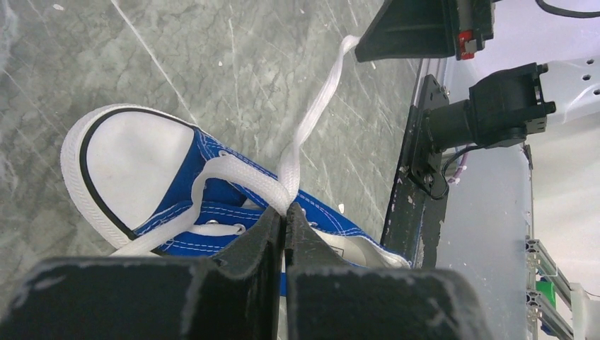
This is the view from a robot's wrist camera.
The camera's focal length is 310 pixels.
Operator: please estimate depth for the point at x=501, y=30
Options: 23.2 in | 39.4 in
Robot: 23.2 in
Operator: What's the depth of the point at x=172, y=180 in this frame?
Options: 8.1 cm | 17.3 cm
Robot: 17.3 cm
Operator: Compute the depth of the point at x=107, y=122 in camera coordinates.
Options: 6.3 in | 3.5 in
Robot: 6.3 in
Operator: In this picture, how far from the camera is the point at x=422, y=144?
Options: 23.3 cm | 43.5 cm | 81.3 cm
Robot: 43.5 cm
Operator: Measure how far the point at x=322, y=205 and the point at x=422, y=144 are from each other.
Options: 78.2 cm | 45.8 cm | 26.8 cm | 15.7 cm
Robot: 26.8 cm
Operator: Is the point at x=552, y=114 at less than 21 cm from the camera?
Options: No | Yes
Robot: No
